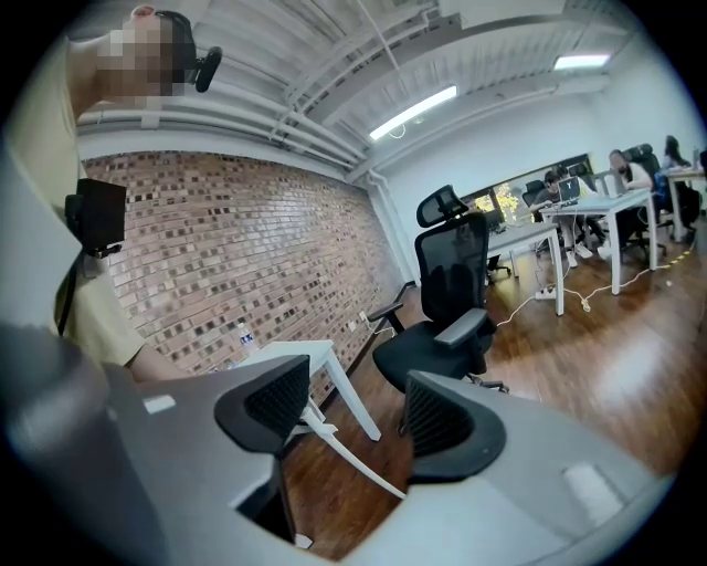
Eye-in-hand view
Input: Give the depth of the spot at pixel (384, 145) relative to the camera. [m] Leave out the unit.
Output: 2.36
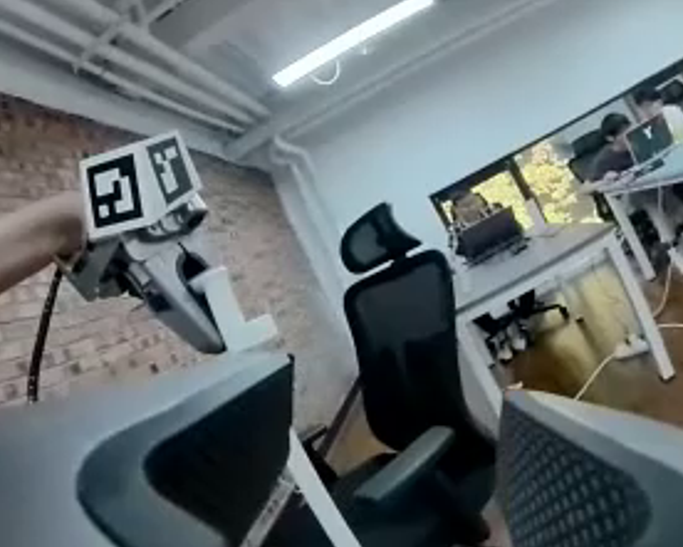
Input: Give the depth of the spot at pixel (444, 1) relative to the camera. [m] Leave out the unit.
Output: 2.57
